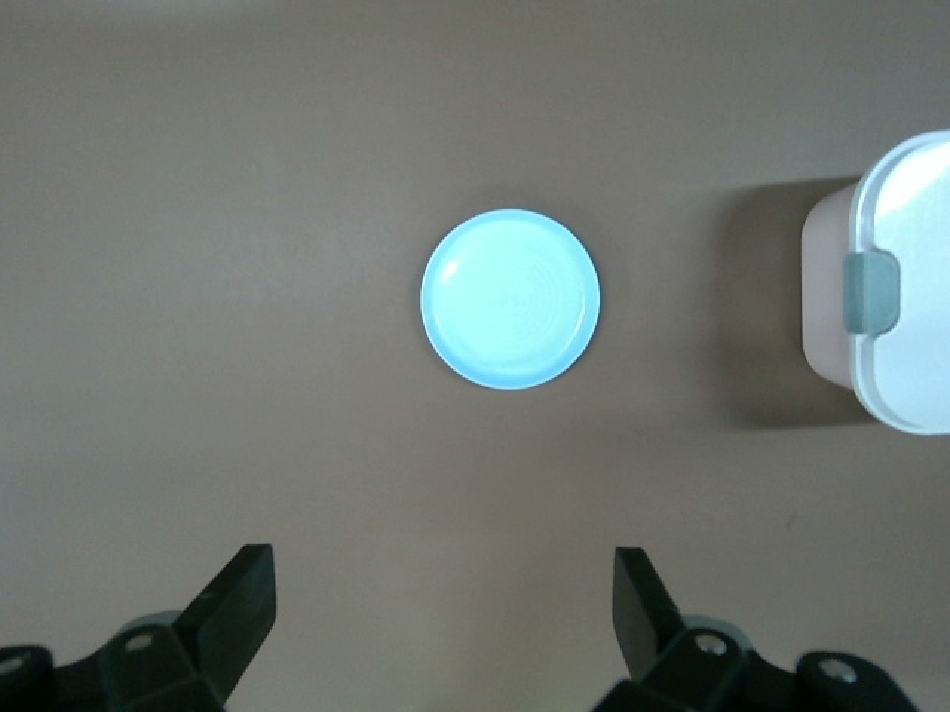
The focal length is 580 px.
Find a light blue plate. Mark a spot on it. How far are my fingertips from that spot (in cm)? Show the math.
Where the fingertips would meet: pixel (443, 579), depth ≈ 16.4 cm
Light blue plate: pixel (509, 300), depth ≈ 61.1 cm
Forward = object depth − fingertip depth = 61.1 − 16.4 = 44.7 cm
Right of the fingertips ≈ 4.2 cm
Down from the fingertips ≈ -12.8 cm
Total distance = √(forward² + right² + down²) = √(44.7² + 4.2² + (-12.8)²) = 46.7 cm
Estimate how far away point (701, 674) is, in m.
0.10
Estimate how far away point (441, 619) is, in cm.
66.6
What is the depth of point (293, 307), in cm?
62.8
